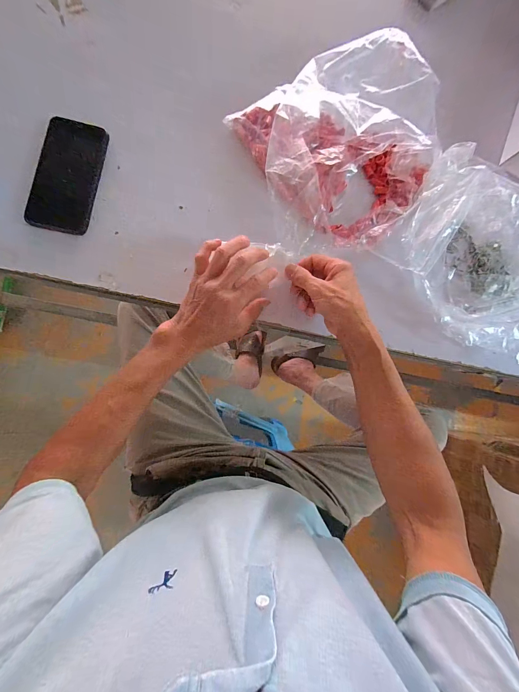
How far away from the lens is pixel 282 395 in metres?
1.211

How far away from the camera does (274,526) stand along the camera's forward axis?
13.22 inches

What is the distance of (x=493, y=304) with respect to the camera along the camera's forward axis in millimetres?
458

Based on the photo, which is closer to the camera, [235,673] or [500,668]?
[235,673]

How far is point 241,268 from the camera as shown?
1.145 ft

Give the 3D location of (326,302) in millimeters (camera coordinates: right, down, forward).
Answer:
(84, -55, 355)

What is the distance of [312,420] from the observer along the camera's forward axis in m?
1.148

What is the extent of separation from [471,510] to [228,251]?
115.7 centimetres

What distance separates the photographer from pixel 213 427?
565 millimetres

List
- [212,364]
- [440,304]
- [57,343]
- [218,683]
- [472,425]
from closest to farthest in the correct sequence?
[218,683]
[440,304]
[212,364]
[57,343]
[472,425]

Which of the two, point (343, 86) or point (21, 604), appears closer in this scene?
point (21, 604)

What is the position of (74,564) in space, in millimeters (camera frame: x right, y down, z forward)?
(-158, 186, 241)

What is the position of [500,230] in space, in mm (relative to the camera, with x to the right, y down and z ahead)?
(383, -183, 449)

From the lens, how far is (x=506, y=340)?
436mm

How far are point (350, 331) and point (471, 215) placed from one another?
0.324 m

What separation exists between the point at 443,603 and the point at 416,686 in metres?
0.061

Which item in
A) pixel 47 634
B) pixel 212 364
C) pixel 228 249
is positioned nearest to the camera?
pixel 47 634

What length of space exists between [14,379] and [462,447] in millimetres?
1809

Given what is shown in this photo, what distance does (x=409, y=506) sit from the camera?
31.7cm

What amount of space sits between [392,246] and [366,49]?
11.80 inches

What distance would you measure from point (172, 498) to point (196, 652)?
21.8 cm

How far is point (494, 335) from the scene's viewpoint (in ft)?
1.409

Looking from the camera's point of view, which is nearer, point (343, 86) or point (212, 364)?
point (343, 86)
